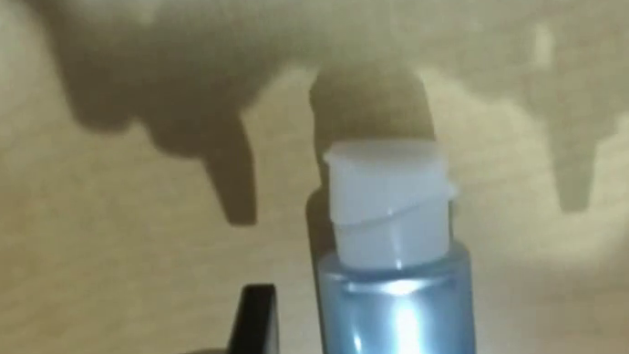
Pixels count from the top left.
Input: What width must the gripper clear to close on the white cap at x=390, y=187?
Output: 1.3 inches
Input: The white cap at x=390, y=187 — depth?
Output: 6.5 inches
